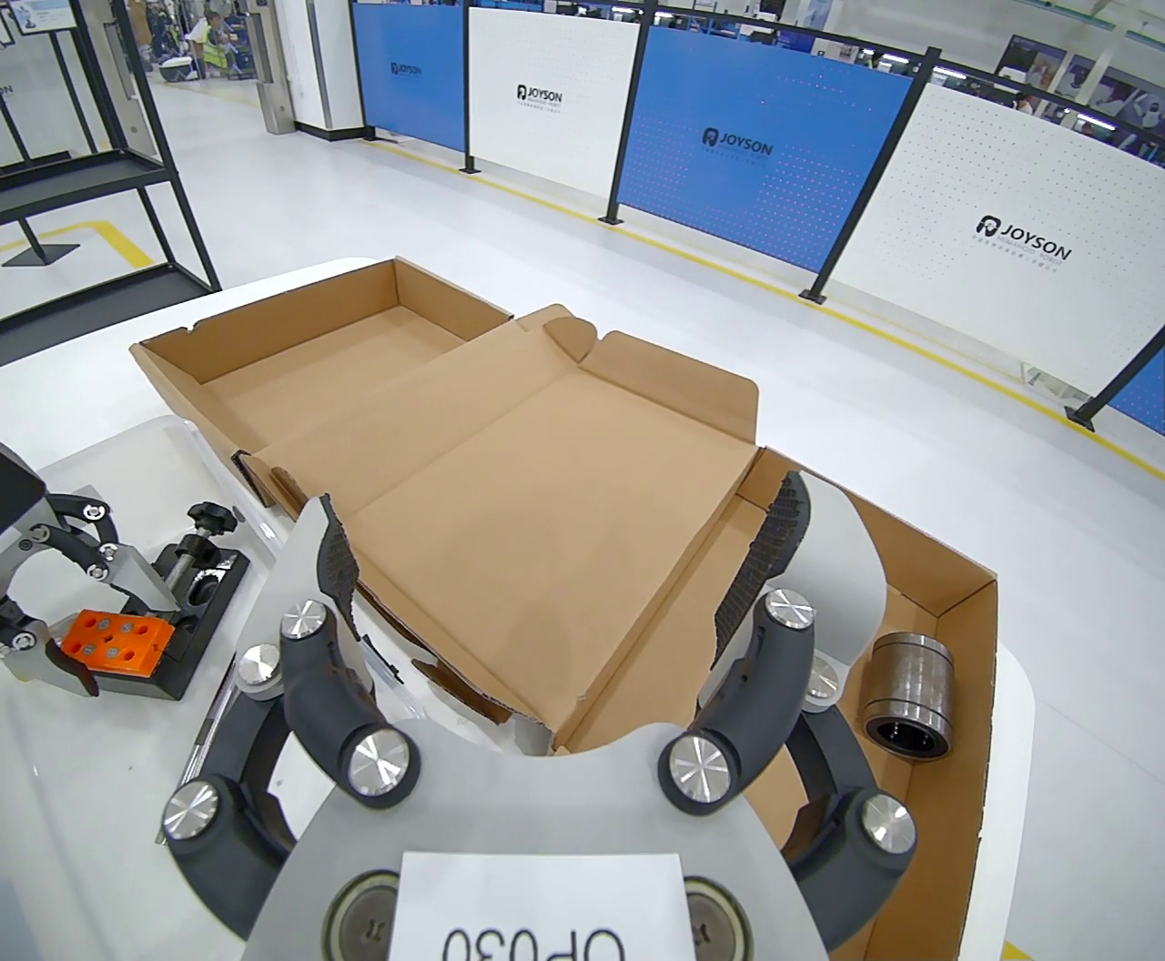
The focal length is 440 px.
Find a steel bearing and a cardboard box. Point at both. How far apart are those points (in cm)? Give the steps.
Steel bearing: pixel (912, 693), depth: about 27.2 cm
Cardboard box: pixel (637, 381), depth: about 44.3 cm
Offset across the image: about 28.2 cm
Depth offset = 44.3 - 27.2 = 17.1 cm
Total distance = sqrt(offset across the image^2 + depth offset^2) = sqrt(28.2^2 + 17.1^2) = 33.0 cm
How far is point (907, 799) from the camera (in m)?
0.268
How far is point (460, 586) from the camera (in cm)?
28.8
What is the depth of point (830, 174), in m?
2.051
